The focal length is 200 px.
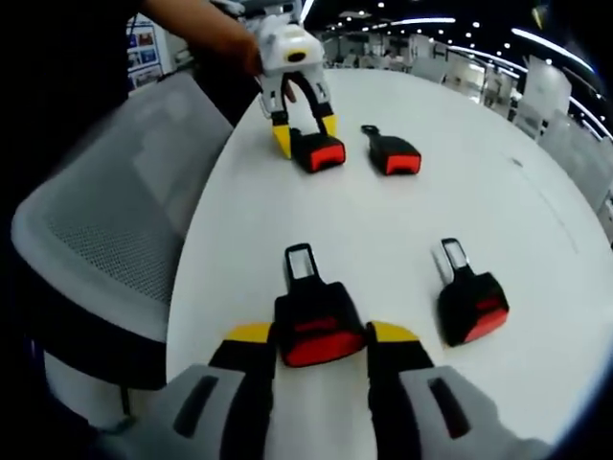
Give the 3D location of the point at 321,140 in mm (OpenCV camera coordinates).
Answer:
(9, -115, 228)

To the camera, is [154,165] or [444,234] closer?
[444,234]

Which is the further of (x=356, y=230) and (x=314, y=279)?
(x=356, y=230)

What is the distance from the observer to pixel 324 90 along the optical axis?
0.744 feet

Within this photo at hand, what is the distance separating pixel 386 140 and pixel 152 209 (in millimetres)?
298

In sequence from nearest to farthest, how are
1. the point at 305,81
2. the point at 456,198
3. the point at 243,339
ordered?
the point at 243,339, the point at 456,198, the point at 305,81

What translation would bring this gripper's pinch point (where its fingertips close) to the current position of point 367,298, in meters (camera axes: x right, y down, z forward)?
(0.035, -0.016, 0.012)

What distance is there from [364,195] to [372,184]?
0.84 inches

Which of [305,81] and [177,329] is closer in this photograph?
[177,329]

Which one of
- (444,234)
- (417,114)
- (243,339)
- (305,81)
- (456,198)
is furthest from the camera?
(417,114)

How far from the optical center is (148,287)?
139mm

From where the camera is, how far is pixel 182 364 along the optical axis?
0.357ft

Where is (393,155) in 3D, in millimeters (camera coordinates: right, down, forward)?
(88, -87, 199)

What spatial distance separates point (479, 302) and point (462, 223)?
4.22 inches

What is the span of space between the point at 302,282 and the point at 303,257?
0.031 meters

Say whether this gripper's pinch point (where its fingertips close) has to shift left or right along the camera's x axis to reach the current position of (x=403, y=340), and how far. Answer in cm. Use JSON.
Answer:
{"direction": "right", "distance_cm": 3.8}

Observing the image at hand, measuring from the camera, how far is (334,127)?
0.245 meters

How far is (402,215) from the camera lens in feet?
0.600

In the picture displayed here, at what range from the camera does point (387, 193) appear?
203mm

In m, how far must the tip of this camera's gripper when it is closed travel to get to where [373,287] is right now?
0.049

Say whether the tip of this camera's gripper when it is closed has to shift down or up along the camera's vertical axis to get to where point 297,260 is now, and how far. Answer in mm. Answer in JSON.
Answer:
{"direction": "up", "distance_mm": 41}

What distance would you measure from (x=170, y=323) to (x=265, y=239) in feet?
0.387

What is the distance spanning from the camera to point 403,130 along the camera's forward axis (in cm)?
30.8

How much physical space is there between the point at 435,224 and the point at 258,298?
0.173 meters

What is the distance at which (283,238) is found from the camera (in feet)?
0.582

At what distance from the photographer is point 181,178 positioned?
24.6 cm

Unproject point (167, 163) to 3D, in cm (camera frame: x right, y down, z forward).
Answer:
(-21.1, -10.3, 22.3)
